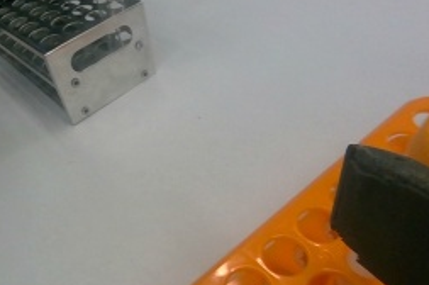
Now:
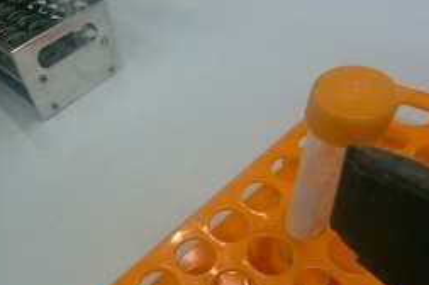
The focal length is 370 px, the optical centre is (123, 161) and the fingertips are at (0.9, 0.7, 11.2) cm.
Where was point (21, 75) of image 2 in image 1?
[53, 78]
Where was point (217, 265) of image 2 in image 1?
out of view
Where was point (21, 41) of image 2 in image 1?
[54, 44]
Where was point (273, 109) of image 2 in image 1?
[320, 123]
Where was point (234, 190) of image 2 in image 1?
[289, 217]
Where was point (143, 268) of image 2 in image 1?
out of view
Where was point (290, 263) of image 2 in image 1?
out of view
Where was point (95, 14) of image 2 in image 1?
[131, 17]
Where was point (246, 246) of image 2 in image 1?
[306, 283]
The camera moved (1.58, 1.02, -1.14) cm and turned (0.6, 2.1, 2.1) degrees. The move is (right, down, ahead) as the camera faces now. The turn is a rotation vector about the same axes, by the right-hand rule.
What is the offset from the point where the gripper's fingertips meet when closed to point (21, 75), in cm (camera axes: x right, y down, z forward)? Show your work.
Same point in image 1: (53, 78)
Lens distortion: small
Without the rotation = (53, 78) rotated by (-0.6, -2.1, -2.1) degrees = (36, 84)
Parallax in x = 36 − 21 = 15 px
Pixels from centre = 36 − 123 = -87 px
Depth = (focal length × move right − pixels from centre × move ahead) ÷ parallax = (370 × 1.58 − (-87) × (-1.14)) ÷ 15 = (584.6 − 99.18) ÷ 15 = 485.42 ÷ 15 = 32.4 cm
Right of the camera = (x − centre x) × depth ÷ focal length = (21 − 123) × 32.4 ÷ 370 = -8.9 cm
Down from the camera = (y − centre y) × depth ÷ focal length = (75 − 161) × 32.4 ÷ 370 = -7.5 cm
Offset = (right, down, depth) − fingertips = (-8.9, -7.5, 32.4) − (0.9, 0.7, 11.2) = (-9.8, -8.2, 21.2) cm
Between the fingers? no
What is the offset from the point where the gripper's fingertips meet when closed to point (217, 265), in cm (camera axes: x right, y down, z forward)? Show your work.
Same point in image 1: out of view, so can't triangulate
Depth ≈ 15.8 cm
Right of the camera = (x − centre x) × depth ÷ focal length = (217 − 123) × 15.8 ÷ 370 = 4.0 cm
Down from the camera = (y − centre y) × depth ÷ focal length = (265 − 161) × 15.8 ÷ 370 = 4.4 cm
Offset = (right, down, depth) − fingertips = (4.0, 4.4, 15.8) − (0.9, 0.7, 11.2) = (3.1, 3.7, 4.6) cm
Between the fingers? no
